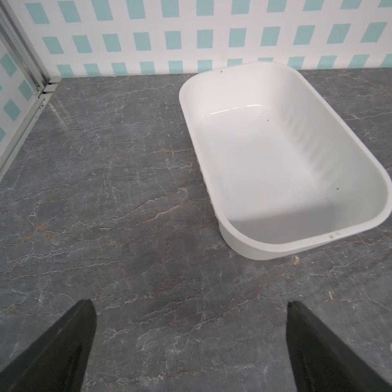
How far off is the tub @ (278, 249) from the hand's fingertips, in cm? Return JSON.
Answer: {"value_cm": 10.5}
